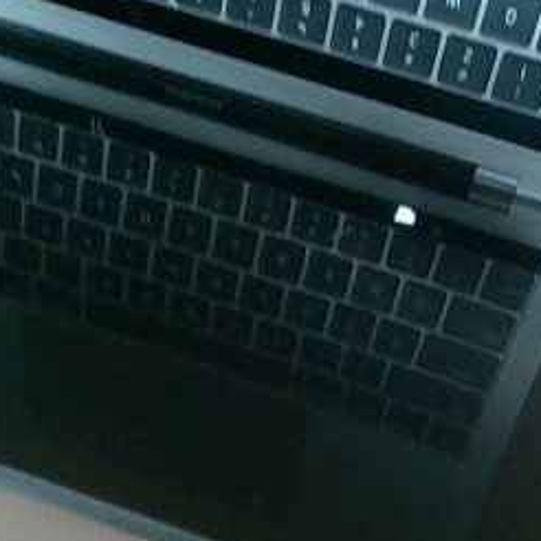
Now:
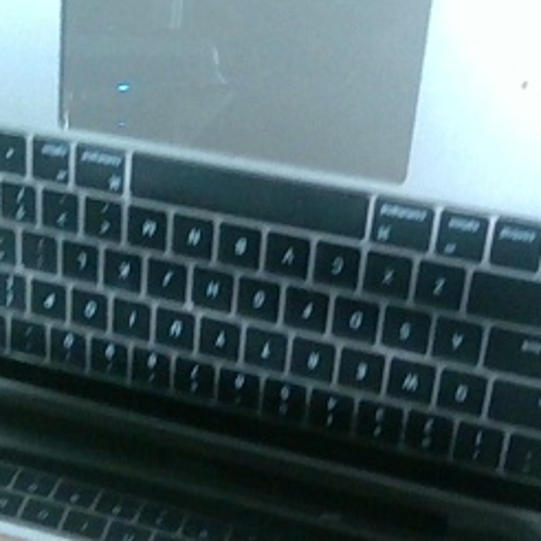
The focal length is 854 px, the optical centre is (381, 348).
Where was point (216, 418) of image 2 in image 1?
[224, 38]
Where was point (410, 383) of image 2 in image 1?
[452, 2]
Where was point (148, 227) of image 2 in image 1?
out of view
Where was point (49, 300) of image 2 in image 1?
out of view
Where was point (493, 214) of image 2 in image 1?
out of view
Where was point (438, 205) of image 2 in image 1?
out of view
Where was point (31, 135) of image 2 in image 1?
out of view
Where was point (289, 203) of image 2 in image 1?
out of view
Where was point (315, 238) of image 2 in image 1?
out of view
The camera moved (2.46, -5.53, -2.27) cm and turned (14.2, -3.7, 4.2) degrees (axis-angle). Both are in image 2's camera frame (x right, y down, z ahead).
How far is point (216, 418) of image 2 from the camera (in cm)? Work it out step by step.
Match in image 1: (224, 38)
Lens distortion: small
With the camera's turn undone = (224, 38) rotated by (-14.2, 3.7, -4.2) degrees = (274, 273)
Parallax in y = 273 - 418 = -145 px
Pixels from centre = 273 - 348 = -75 px
Depth = (focal length * move down - pixels from centre * move ahead) / parallax = (854 * (-5.53) - (-75) * (-2.27)) / (-145) = (-4722.62 - 170.25) / (-145) = -4892.87 / (-145) = 33.7 cm
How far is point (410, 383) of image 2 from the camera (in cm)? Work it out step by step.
Match in image 1: (452, 2)
Lens distortion: small
With the camera's turn undone = (452, 2) rotated by (-14.2, 3.7, -4.2) degrees = (485, 223)
Parallax in y = 223 - 383 = -160 px
Pixels from centre = 223 - 348 = -125 px
Depth = (focal length * move down - pixels from centre * move ahead) / parallax = (854 * (-5.53) - (-125) * (-2.27)) / (-160) = (-4722.62 - 283.75) / (-160) = -5006.37 / (-160) = 31.3 cm
